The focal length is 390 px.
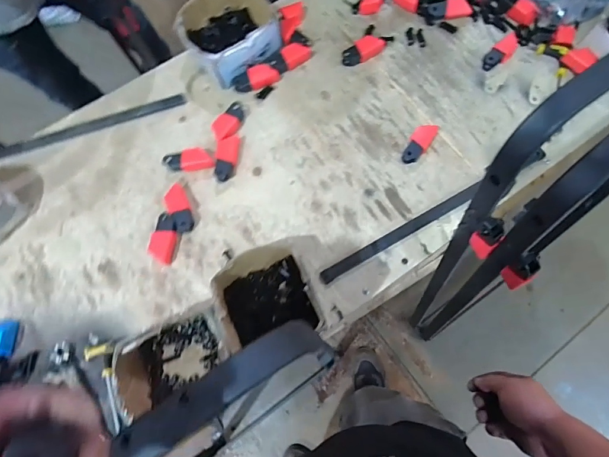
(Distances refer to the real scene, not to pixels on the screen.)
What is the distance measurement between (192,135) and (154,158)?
0.277 feet

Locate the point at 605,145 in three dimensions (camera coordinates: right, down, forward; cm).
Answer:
(30.3, -8.3, 37.7)

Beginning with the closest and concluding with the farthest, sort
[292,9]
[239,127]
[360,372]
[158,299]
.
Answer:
[158,299], [239,127], [292,9], [360,372]

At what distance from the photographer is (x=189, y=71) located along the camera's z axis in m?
0.818

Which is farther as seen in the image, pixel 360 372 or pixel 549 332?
pixel 549 332

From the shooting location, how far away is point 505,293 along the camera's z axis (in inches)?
56.37

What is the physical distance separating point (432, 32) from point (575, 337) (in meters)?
1.415

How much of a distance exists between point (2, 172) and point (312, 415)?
3.635 ft

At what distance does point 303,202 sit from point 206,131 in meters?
0.239

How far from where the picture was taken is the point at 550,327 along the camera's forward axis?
1553 millimetres

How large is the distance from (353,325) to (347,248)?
805 millimetres

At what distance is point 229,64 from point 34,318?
0.561m

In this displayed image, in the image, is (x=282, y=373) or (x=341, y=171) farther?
(x=282, y=373)

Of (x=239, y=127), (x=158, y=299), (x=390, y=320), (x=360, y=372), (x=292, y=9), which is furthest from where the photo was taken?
(x=390, y=320)

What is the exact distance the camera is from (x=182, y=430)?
30.1cm

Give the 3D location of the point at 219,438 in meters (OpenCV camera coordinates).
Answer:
(-0.280, 0.695, 1.303)

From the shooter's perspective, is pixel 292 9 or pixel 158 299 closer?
pixel 158 299

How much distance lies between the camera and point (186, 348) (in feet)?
2.096

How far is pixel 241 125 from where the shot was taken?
76.4 centimetres

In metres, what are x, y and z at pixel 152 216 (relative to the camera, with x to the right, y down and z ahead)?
(-0.273, -0.022, 0.719)

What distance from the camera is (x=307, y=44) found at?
0.822 meters

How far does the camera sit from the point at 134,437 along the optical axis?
302mm

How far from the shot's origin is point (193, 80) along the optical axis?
0.815 metres
